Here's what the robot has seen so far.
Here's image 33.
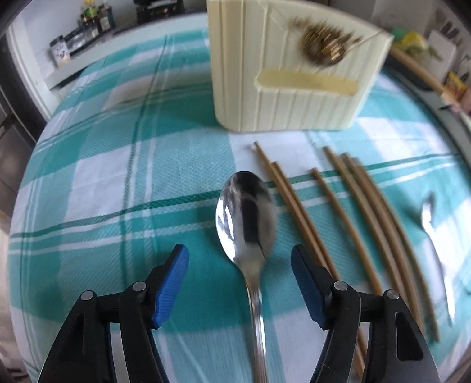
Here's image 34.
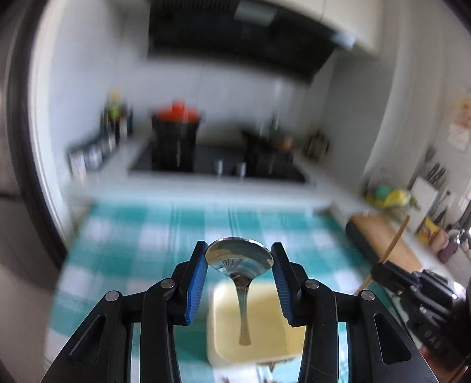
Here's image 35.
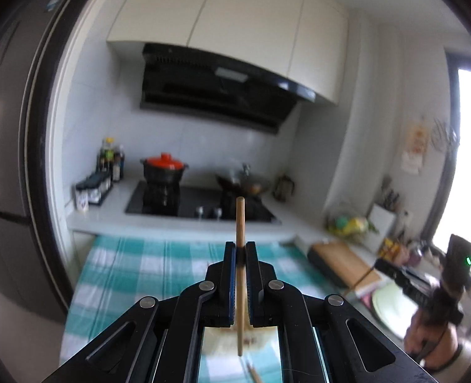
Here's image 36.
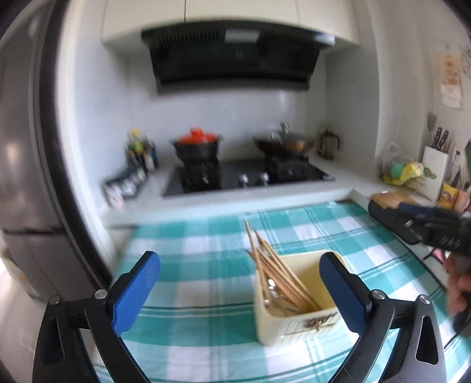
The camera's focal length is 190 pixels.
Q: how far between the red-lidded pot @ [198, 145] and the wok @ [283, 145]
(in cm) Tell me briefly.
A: Around 36.3 cm.
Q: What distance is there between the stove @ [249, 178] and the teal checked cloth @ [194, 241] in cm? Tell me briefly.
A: Roughly 40.7 cm in a straight line.
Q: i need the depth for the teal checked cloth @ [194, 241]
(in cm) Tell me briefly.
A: I'd say 55.2 cm.
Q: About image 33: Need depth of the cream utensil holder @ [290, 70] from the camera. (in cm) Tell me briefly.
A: 12.1 cm.
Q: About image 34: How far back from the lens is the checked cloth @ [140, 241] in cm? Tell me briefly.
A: About 43.8 cm from the camera.
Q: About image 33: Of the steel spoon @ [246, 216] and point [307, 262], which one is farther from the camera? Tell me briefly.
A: I'd go with the steel spoon @ [246, 216].
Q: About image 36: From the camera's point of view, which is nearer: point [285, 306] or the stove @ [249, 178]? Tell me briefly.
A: Point [285, 306] is closer.
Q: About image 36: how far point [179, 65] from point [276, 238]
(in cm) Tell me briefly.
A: Just about 89.5 cm.
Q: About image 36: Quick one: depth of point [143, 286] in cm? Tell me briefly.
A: Close to 8.7 cm.
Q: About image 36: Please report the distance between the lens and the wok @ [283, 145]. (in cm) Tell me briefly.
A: About 78.9 cm.
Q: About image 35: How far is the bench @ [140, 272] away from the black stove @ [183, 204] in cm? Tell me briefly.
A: 45.0 cm or so.
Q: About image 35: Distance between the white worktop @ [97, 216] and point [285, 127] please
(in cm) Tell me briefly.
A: The distance is about 127.9 cm.
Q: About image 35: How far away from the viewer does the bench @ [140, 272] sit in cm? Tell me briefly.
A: Roughly 50.2 cm from the viewpoint.
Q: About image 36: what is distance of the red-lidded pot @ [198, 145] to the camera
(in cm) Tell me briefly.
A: Its depth is about 78.8 cm.
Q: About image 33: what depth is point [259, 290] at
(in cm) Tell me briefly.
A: Close to 11.1 cm.
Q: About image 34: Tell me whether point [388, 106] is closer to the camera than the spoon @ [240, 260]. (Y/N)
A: N
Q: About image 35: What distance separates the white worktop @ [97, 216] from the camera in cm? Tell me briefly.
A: The depth is 60.2 cm.
